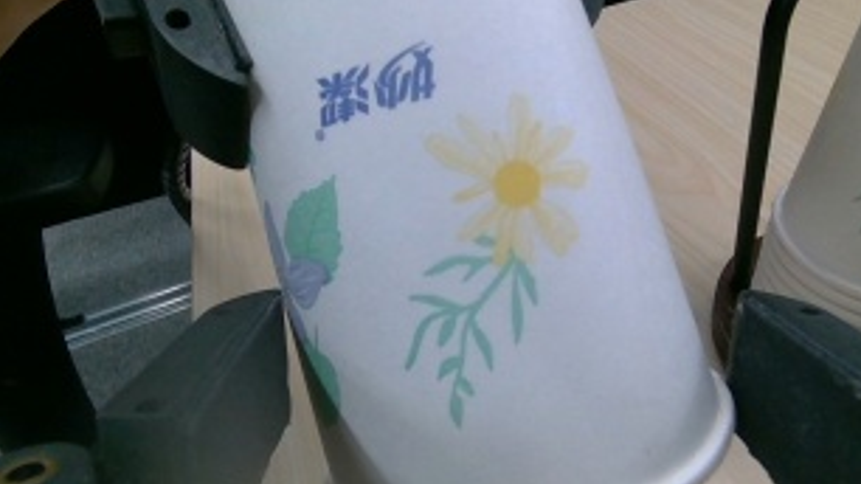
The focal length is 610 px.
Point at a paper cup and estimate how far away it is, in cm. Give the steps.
Pixel: (524, 412)
Edge pixels: (282, 280), (650, 199)
Size in the image = √((650 - 282)² + (280 - 199)²) = 377 px
Actual size ≈ 5.3 cm
Depth = focal length · actual size / size in the image = 610 · 5.3 / 377 = 8.6 cm
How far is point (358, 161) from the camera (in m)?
0.08
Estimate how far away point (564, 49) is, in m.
0.08
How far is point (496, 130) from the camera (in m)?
0.08
